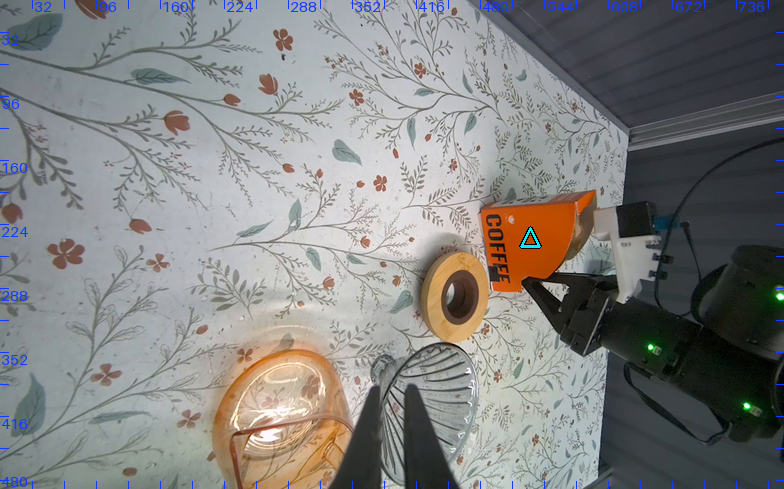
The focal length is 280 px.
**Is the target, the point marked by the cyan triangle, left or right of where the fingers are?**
right

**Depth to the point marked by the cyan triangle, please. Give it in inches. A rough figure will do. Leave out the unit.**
13

